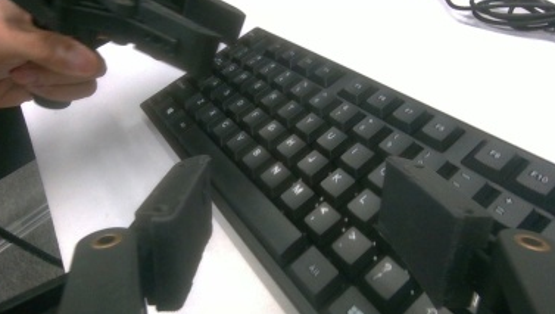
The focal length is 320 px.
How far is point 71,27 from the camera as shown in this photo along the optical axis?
14.4 centimetres

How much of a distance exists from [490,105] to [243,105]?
0.156 m

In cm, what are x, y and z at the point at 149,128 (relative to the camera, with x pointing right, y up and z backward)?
(-10.6, 2.3, -26.1)

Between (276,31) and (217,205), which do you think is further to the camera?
(276,31)

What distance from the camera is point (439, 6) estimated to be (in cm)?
28.1

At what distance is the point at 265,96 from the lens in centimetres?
22.6

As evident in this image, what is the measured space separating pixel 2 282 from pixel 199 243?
4.177ft

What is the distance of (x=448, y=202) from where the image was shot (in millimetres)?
72

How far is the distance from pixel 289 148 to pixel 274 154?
11mm

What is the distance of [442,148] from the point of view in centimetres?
16.4

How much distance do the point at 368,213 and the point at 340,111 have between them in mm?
70

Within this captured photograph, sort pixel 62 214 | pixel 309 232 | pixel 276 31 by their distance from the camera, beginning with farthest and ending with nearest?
pixel 276 31, pixel 62 214, pixel 309 232

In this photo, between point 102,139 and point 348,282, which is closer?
point 348,282

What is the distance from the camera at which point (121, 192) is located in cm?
22.2

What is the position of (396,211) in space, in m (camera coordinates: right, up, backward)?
(0.033, -0.015, -0.090)

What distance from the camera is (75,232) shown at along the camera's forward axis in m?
0.208

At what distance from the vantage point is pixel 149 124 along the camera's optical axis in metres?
0.265

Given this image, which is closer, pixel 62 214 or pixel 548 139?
pixel 548 139

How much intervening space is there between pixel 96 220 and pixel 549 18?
334 mm

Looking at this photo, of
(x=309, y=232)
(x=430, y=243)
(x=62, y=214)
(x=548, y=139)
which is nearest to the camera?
(x=430, y=243)

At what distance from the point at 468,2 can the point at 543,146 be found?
16.3cm

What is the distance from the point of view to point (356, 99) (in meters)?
0.198

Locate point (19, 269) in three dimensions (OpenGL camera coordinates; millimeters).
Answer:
(-822, -357, -988)
